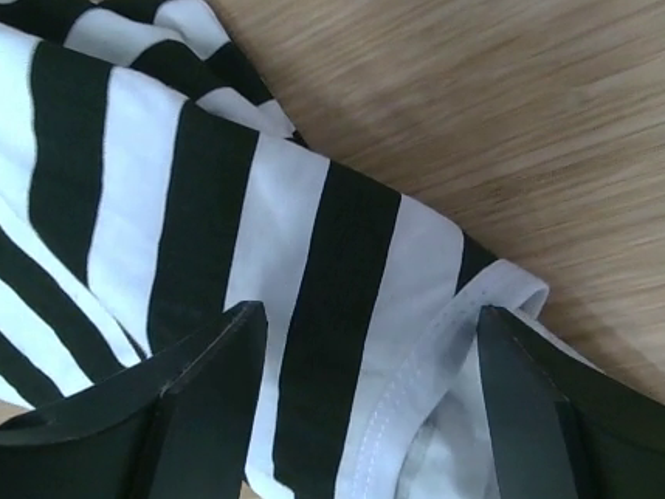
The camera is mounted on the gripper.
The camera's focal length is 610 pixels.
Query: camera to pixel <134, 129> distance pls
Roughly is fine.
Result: About 0.15 meters.
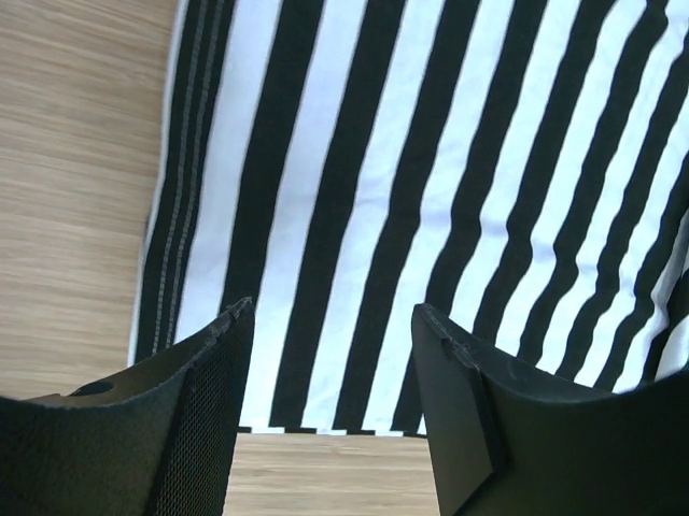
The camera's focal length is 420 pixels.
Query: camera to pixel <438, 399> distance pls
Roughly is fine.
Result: About 0.11 meters.
